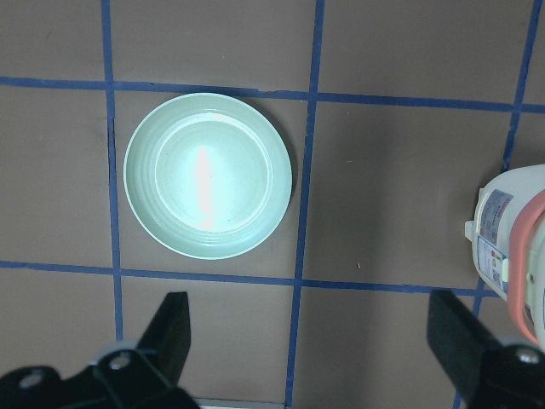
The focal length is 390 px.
Question: What's the distance to the spot at (266, 116) from the camera position? No need to be exact.
Answer: Roughly 475 millimeters

Question: How far does the spot at (366, 99) lie from the point of view of this shot? No need to be exact.
Answer: Roughly 470 millimeters

Question: Say the depth of the spot at (150, 378). No need to be exact.
Answer: Roughly 95 millimeters

Question: I need the actual distance from the spot at (366, 99) to the spot at (81, 279), not the on-screen one. No need to be exact.
Answer: Roughly 431 millimeters

Question: dist the spot at (150, 378) to the spot at (182, 273)? No need to be exact.
Answer: Roughly 432 millimeters

Question: What's the depth to the spot at (81, 279)? No need to be exact.
Answer: Roughly 519 millimeters

